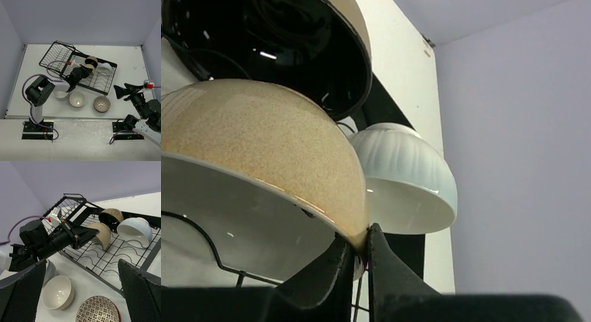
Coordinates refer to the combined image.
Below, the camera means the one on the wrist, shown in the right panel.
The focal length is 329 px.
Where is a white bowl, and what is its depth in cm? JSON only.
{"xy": [407, 180], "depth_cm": 21.3}
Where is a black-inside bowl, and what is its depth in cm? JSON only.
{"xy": [270, 32], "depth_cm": 19.3}
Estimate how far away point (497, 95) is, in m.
0.63
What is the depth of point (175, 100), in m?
0.11
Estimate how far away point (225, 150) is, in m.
0.10
